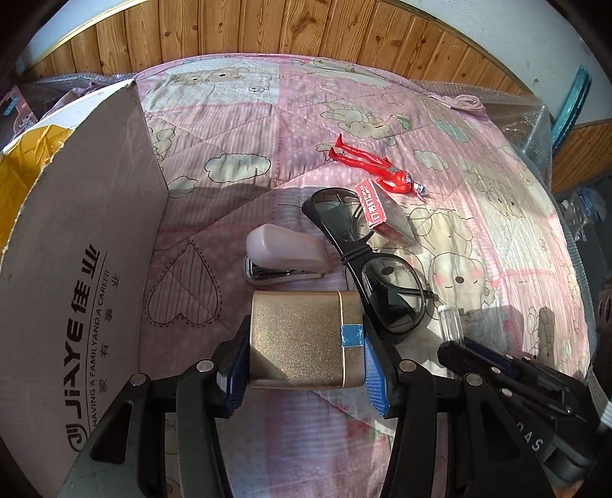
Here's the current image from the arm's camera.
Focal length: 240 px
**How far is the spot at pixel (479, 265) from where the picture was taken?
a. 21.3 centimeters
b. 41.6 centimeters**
a.

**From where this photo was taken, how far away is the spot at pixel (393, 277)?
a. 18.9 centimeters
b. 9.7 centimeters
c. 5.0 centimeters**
a.

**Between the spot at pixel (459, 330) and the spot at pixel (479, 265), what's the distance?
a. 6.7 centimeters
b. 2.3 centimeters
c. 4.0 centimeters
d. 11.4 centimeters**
d.

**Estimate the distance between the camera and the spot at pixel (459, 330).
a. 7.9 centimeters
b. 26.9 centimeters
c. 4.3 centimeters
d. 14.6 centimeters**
d.

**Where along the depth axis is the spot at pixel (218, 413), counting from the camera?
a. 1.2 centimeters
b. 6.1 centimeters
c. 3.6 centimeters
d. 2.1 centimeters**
b.

